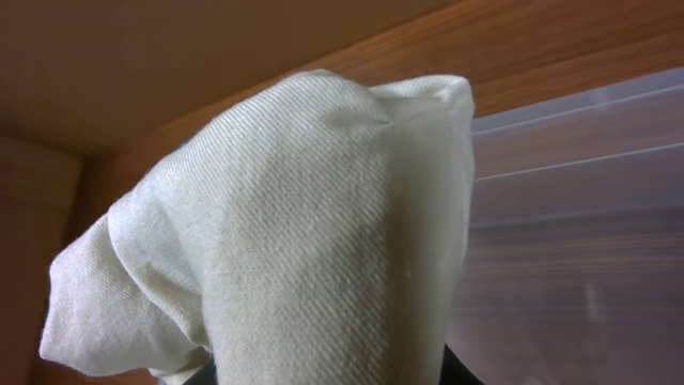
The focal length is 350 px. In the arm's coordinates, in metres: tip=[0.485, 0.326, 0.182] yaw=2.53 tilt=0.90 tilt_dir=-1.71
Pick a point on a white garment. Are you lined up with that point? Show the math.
White garment: pixel (271, 257)
Where the gripper would land, going straight down: (338, 318)
Offset right in the image ≈ 0.008 m (measured in the arm's xy plane; from this camera angle, the point appears left of the landing spot)
Offset up in the image ≈ 0.011 m
Image right, in the arm's axes = (cos(yaw), sin(yaw)) = (cos(2.53), sin(2.53)) = (-0.819, 0.574)
Image up, in the arm's axes = (-sin(yaw), cos(yaw)) = (-0.574, -0.819)
Move = offset right × image right + offset up × image up = 0.008 × (-0.819, 0.574) + 0.011 × (-0.574, -0.819) = (-0.013, -0.004) m
New position = tip + move = (0.485, 0.326) + (-0.013, -0.004) = (0.472, 0.322) m
Distance to move = √((-0.013)² + (-0.004)²) = 0.014 m
Lined up (within 0.02 m)? 0.014 < 0.02, so yes
